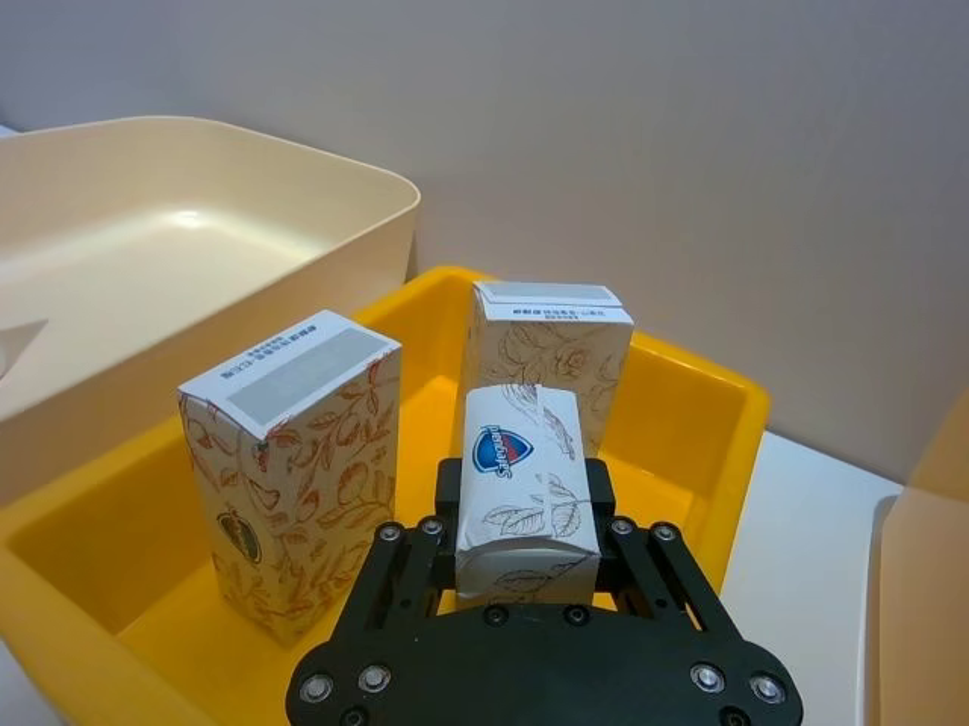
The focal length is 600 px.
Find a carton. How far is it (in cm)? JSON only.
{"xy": [291, 422], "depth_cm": 16.2}
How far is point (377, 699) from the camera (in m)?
0.106
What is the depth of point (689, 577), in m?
0.138
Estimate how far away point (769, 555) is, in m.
0.284
